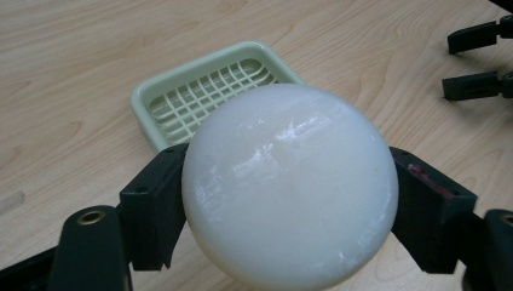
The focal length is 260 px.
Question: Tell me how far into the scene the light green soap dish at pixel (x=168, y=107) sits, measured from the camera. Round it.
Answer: 20 centimetres.

